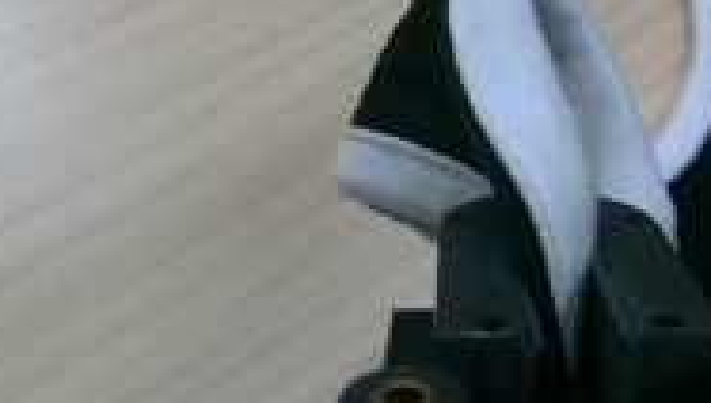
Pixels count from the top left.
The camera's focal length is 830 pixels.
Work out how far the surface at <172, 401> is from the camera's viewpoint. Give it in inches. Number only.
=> 6.7
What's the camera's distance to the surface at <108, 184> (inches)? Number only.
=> 8.0
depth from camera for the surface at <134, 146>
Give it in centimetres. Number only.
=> 20.8
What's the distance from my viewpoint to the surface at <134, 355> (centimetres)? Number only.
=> 17.8
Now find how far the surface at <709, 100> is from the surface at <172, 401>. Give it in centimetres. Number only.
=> 14.3
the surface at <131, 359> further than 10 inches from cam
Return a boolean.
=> false
